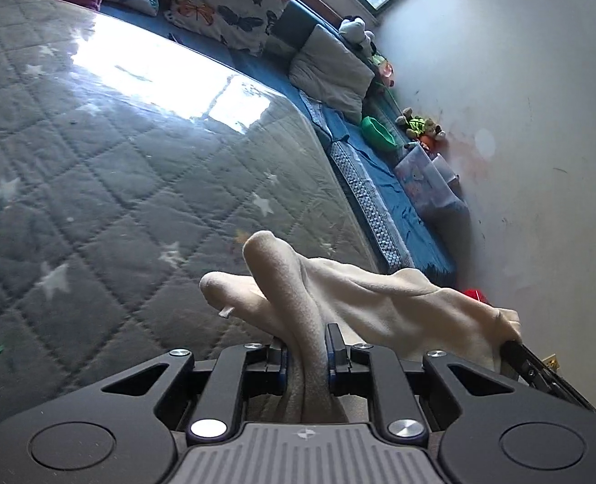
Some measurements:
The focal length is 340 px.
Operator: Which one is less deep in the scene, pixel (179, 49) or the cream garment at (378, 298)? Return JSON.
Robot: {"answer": "cream garment at (378, 298)"}
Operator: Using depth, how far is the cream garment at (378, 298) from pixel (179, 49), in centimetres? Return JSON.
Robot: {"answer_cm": 43.1}
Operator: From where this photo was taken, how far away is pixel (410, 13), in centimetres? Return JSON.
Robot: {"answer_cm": 232.2}
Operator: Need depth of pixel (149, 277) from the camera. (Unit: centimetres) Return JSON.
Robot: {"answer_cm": 20.9}
